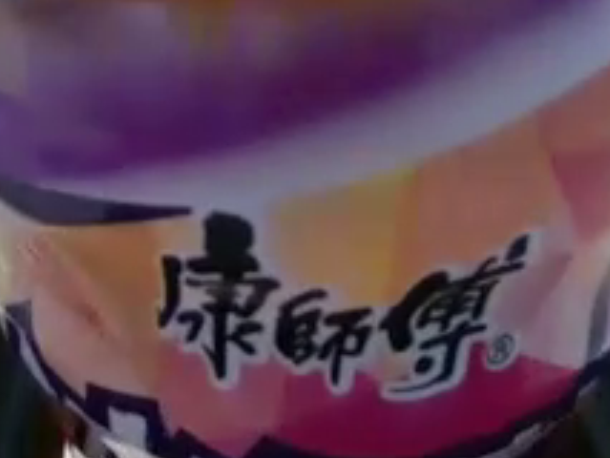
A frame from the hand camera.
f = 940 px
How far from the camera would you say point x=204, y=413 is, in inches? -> 2.9
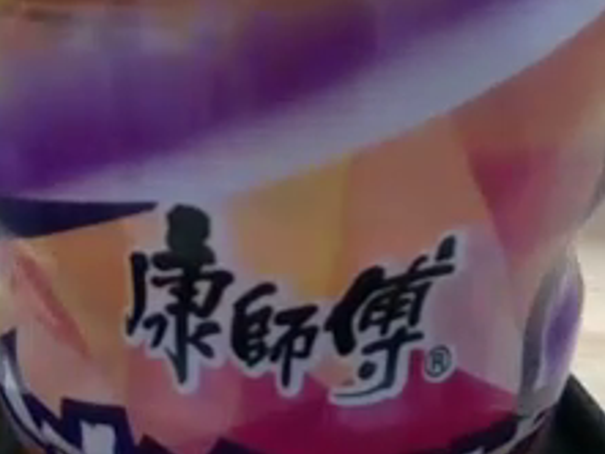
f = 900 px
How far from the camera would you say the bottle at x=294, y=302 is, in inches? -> 2.6
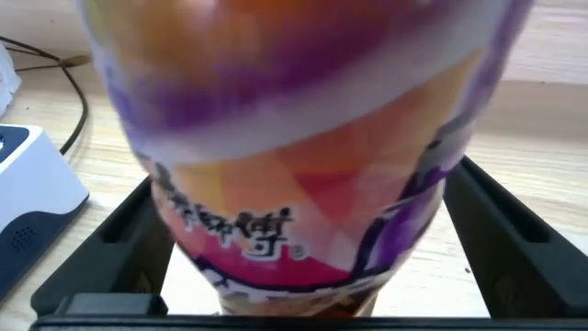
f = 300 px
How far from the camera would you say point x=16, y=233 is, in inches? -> 7.0
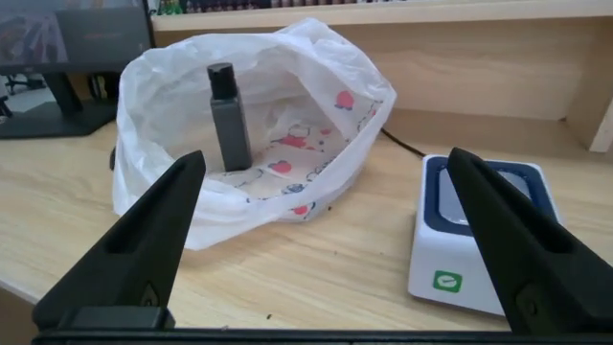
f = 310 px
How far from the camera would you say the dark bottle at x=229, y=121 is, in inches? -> 15.1
